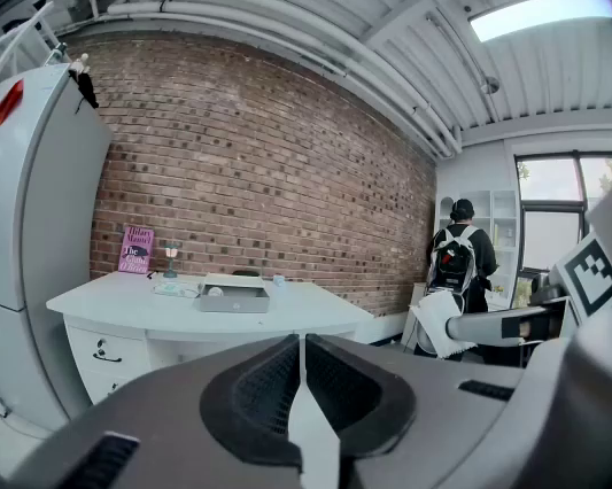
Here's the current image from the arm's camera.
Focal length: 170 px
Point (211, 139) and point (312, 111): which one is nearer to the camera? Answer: point (211, 139)
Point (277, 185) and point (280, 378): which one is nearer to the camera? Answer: point (280, 378)
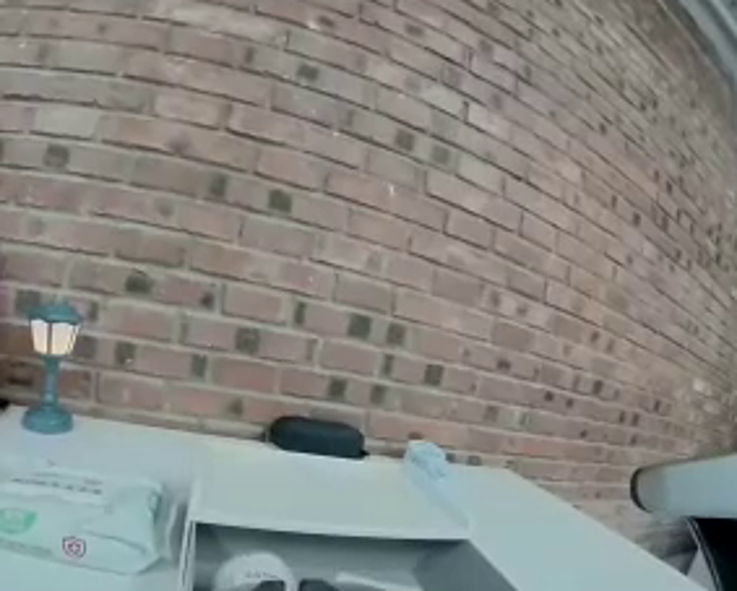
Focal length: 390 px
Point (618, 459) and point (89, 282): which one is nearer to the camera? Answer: point (89, 282)
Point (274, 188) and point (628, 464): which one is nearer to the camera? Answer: point (274, 188)
